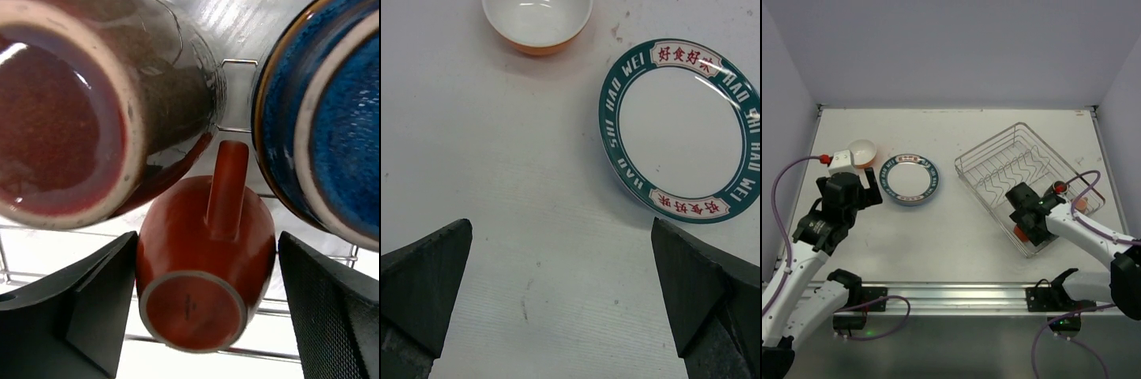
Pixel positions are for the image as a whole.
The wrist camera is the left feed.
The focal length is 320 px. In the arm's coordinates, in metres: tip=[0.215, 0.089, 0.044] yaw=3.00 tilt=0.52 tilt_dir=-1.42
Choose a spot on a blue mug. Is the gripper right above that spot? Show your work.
Blue mug: pixel (373, 118)
Where the gripper would land: (207, 233)
Error right in the picture ~ 0.042 m
Error up in the picture ~ 0.065 m
Picture right, in the arm's axes = (cos(yaw), sin(yaw)) = (cos(3.00), sin(3.00)) = (-0.990, 0.141)
Picture up, in the arm's axes = (-sin(yaw), cos(yaw)) = (-0.141, -0.990)
Move = error right * picture right + error up * picture up = 0.042 * (-0.990, 0.141) + 0.065 * (-0.141, -0.990) = (-0.051, -0.058) m
New position = tip + move = (0.215, 0.089) + (-0.051, -0.058) = (0.164, 0.031) m
Distance to move = sqrt((-0.051)**2 + (-0.058)**2) = 0.077 m
Lined up (within 0.02 m)? 0.077 >= 0.02, so no
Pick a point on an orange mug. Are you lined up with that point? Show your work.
Orange mug: pixel (204, 276)
Where the gripper would land: (207, 233)
Error right in the picture ~ 0.007 m
Error up in the picture ~ 0.009 m (measured parallel to the ground, though from here the point appears below the landing spot)
Picture right, in the arm's axes = (cos(yaw), sin(yaw)) = (cos(3.00), sin(3.00)) = (-0.990, 0.141)
Picture up, in the arm's axes = (-sin(yaw), cos(yaw)) = (-0.141, -0.990)
Move = error right * picture right + error up * picture up = 0.007 * (-0.990, 0.141) + 0.009 * (-0.141, -0.990) = (-0.008, -0.008) m
New position = tip + move = (0.215, 0.089) + (-0.008, -0.008) = (0.207, 0.081) m
Distance to move = sqrt((-0.008)**2 + (-0.008)**2) = 0.011 m
Lined up (within 0.02 m)? 0.011 < 0.02, so yes
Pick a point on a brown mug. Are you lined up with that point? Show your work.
Brown mug: pixel (66, 110)
Where the gripper would land: (207, 233)
Error right in the picture ~ -0.011 m
Error up in the picture ~ 0.066 m
Picture right, in the arm's axes = (cos(yaw), sin(yaw)) = (cos(3.00), sin(3.00)) = (-0.990, 0.141)
Picture up, in the arm's axes = (-sin(yaw), cos(yaw)) = (-0.141, -0.990)
Move = error right * picture right + error up * picture up = -0.011 * (-0.990, 0.141) + 0.066 * (-0.141, -0.990) = (0.002, -0.067) m
New position = tip + move = (0.215, 0.089) + (0.002, -0.067) = (0.217, 0.022) m
Distance to move = sqrt(0.002**2 + (-0.067)**2) = 0.067 m
Lined up (within 0.02 m)? 0.067 >= 0.02, so no
